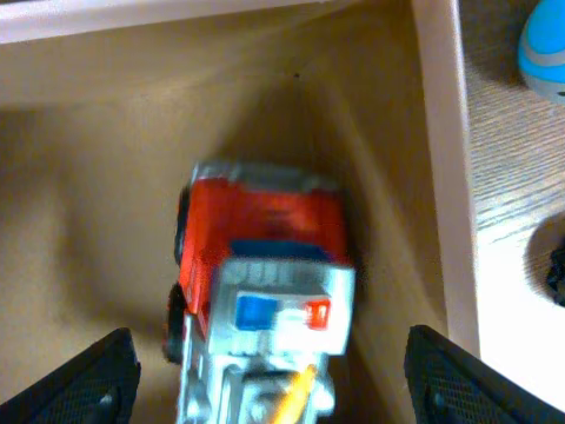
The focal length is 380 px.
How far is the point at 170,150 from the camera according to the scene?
0.17 meters

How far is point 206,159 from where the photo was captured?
0.17 metres

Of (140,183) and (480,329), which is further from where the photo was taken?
(140,183)

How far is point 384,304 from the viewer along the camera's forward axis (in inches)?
5.48

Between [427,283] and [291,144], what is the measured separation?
9.7 cm

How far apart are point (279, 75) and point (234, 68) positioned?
0.03m

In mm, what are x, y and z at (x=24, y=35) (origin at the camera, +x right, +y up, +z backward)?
(-48, 33, -70)

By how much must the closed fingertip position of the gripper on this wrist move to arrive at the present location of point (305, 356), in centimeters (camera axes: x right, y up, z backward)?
(0.9, -0.9, -1.8)

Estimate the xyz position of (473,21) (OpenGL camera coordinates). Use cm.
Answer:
(9.7, 9.6, -19.3)

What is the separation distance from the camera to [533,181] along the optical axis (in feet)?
0.71

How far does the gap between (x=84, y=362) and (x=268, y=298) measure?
0.156ft

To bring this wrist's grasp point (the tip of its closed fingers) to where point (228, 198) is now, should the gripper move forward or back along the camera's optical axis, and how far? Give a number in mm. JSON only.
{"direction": "forward", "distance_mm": 27}

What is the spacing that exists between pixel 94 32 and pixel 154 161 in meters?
0.10

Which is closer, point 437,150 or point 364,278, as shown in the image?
point 437,150

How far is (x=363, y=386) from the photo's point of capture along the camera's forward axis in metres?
0.18

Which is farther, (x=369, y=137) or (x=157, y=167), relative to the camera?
(x=157, y=167)

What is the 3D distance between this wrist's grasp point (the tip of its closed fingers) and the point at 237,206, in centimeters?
4.6

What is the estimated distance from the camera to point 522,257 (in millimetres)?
224

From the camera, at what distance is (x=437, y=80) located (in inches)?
3.41

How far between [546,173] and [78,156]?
0.24m

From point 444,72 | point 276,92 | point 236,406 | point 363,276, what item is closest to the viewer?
point 444,72

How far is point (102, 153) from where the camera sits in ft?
0.53

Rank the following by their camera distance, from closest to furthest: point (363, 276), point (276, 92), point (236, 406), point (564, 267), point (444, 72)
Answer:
1. point (444, 72)
2. point (236, 406)
3. point (363, 276)
4. point (276, 92)
5. point (564, 267)

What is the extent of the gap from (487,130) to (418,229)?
0.13m

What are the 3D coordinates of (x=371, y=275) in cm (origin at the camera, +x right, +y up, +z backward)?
(3.3, -2.3, -14.3)

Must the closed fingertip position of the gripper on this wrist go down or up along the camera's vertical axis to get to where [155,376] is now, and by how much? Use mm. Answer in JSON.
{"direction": "down", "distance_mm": 45}

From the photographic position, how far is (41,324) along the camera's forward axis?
16.6 cm
